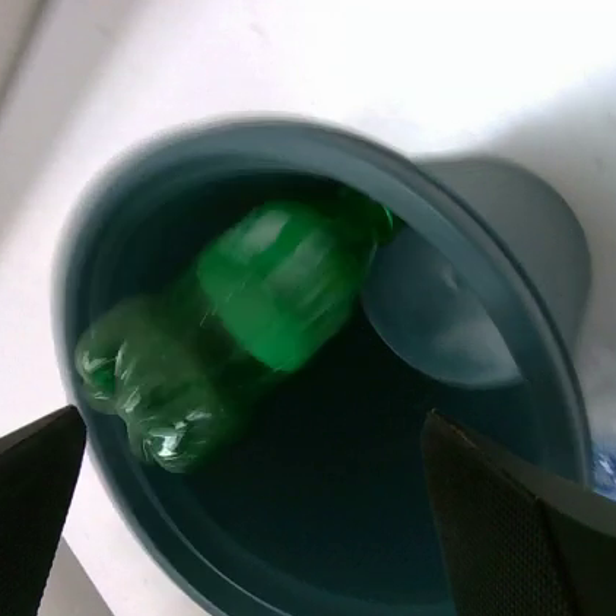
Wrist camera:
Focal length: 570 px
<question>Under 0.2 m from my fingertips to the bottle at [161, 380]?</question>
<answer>Yes</answer>
